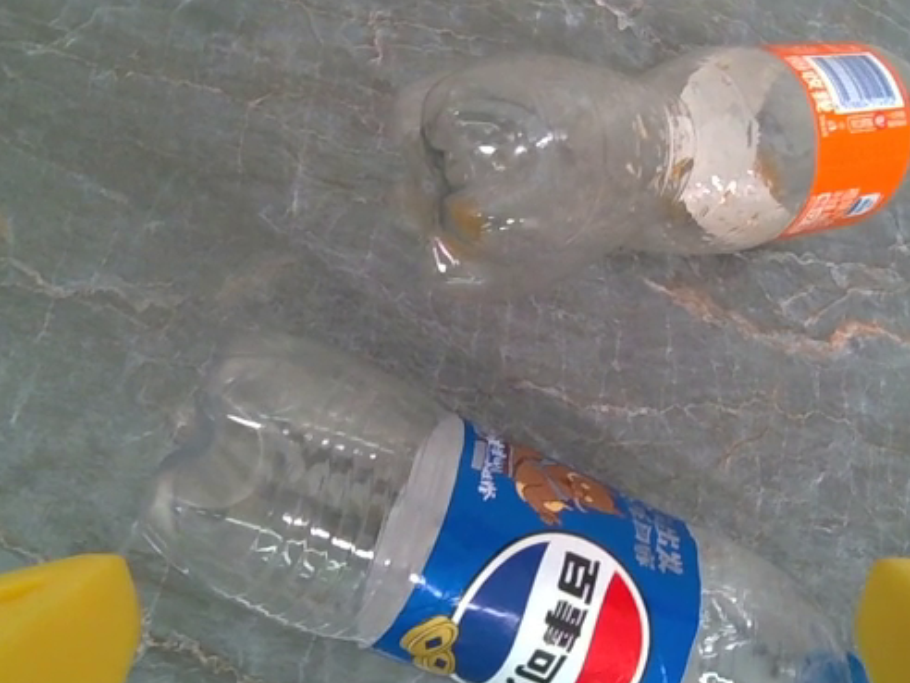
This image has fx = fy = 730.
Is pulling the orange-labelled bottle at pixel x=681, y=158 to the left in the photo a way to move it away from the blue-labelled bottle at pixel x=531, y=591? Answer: No
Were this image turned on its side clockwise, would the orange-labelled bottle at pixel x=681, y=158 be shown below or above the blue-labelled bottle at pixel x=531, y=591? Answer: Below
